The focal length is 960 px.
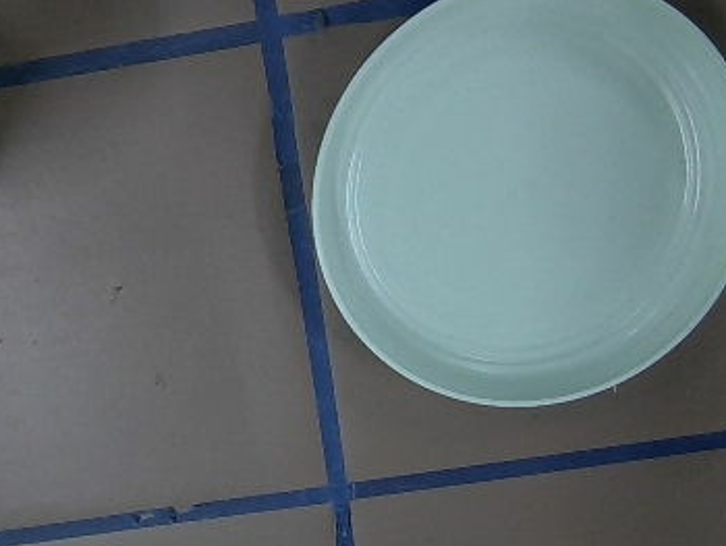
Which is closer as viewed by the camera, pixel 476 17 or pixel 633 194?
pixel 476 17

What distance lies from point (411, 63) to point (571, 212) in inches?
4.18

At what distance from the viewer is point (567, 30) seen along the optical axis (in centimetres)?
44.0

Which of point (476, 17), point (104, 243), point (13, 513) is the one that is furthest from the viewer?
point (13, 513)

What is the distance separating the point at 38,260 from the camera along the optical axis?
0.46 meters

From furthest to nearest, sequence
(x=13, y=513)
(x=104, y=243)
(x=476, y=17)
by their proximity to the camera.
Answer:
(x=13, y=513) > (x=104, y=243) > (x=476, y=17)

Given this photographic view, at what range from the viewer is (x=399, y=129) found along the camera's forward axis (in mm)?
448

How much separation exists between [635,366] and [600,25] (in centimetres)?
16.1

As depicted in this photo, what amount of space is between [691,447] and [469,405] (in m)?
0.12

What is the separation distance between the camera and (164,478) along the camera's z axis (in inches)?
19.66

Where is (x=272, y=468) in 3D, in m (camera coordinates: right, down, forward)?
(-0.048, 0.103, 0.502)

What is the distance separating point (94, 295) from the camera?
469 mm

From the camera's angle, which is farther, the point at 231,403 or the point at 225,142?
the point at 231,403

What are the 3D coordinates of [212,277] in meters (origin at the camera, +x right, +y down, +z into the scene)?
(-0.075, 0.002, 0.471)

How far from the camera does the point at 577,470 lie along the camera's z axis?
516mm

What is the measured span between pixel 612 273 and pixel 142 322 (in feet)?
0.76

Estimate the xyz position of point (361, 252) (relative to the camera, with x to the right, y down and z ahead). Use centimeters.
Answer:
(-0.1, -1.0, 45.9)

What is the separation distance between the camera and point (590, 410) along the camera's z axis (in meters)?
0.51

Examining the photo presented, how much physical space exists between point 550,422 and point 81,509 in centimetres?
25.3

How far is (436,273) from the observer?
1.543 feet

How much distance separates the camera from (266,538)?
51.4 cm

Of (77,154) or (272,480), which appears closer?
(77,154)

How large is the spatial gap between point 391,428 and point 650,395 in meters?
0.13
